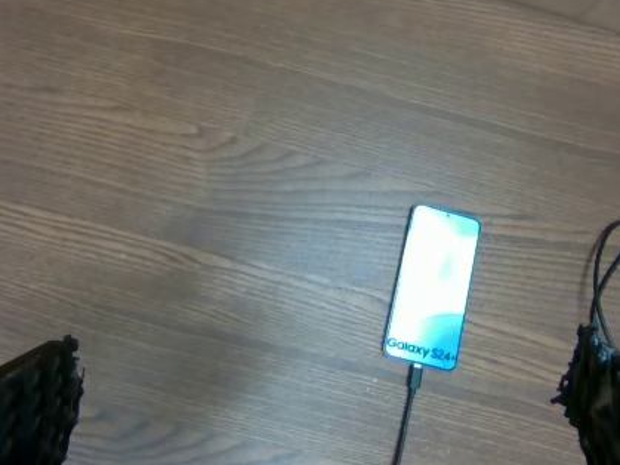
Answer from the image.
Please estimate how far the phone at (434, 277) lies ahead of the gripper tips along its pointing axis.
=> Around 33.5 cm
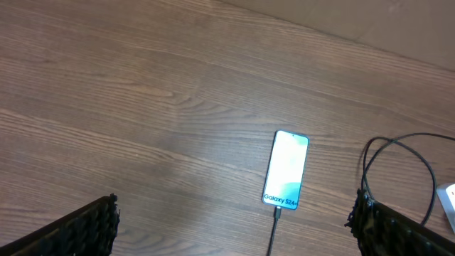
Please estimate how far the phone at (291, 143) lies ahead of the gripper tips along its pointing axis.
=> Around 36.5 cm
